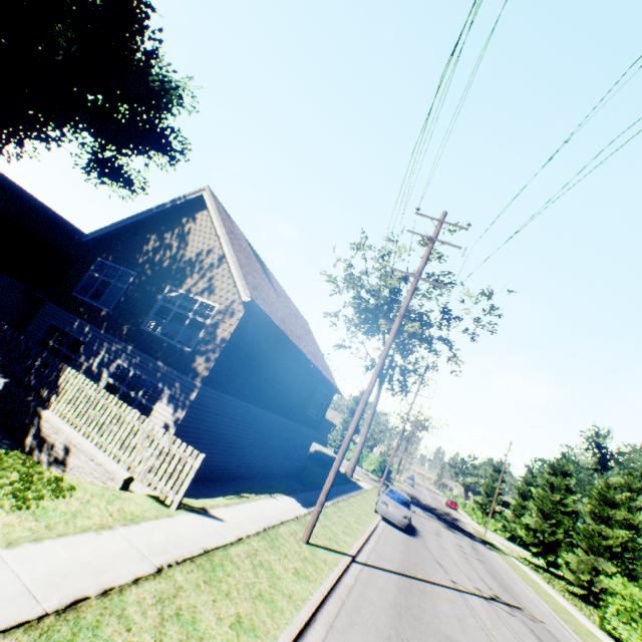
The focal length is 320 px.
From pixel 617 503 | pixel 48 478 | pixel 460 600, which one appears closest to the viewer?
pixel 48 478

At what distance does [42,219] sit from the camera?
22844 mm

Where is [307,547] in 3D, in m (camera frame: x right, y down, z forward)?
(-0.37, 6.12, 8.68)

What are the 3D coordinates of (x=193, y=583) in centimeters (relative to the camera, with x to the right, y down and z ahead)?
(-201, 413, 505)

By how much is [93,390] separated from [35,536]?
18.0ft

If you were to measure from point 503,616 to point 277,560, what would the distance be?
1014 centimetres

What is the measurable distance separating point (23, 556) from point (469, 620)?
11575mm

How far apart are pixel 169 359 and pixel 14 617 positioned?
363 inches

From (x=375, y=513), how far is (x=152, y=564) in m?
16.1

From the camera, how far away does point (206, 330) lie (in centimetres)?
1210

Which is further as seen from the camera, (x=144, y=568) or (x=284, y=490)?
(x=284, y=490)

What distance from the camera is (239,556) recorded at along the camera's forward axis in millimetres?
6512

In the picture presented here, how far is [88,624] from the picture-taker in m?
3.56

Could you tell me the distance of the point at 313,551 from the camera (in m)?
8.61

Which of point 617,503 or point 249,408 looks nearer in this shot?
point 249,408

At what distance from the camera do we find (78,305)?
47.7ft

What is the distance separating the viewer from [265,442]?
17.1 meters

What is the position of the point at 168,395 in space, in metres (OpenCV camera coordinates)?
(-5.41, 2.64, 11.35)

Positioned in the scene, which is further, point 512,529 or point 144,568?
point 512,529

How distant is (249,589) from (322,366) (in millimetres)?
16873

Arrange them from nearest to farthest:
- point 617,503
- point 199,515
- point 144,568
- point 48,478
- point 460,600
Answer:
point 144,568 < point 48,478 < point 199,515 < point 460,600 < point 617,503

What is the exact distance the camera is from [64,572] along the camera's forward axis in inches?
161

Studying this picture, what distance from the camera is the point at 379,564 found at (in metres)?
10.6
